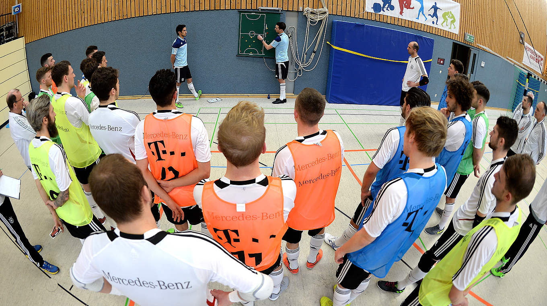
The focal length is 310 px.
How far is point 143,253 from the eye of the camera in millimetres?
1263

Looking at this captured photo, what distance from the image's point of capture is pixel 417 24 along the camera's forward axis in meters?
8.24

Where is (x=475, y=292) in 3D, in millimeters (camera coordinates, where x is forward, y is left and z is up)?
(2984, -1943, -1339)

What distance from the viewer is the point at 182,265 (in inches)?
50.1

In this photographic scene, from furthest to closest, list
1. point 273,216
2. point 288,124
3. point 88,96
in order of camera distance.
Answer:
point 288,124, point 88,96, point 273,216

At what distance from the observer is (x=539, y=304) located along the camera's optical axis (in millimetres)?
2904

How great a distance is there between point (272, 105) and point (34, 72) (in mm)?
6407

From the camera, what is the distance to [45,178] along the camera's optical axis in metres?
2.57

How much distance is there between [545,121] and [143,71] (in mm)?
11160

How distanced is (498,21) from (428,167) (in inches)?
429

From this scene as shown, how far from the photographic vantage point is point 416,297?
89.0 inches

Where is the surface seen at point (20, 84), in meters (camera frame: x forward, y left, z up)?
(7.83, 6.39, 1.72)

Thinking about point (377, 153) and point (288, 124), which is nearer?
point (377, 153)

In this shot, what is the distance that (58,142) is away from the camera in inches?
121

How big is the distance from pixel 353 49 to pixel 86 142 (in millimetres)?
6605

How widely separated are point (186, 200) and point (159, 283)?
1.37 m

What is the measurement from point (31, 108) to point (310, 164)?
234 cm

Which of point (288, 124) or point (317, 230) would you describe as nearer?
point (317, 230)

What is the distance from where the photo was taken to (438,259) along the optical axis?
8.53 feet

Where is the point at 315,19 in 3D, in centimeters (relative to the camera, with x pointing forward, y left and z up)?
(775, -105, 335)

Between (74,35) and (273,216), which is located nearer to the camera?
(273,216)

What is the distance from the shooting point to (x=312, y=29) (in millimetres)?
7910

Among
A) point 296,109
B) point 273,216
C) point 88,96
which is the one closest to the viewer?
point 273,216
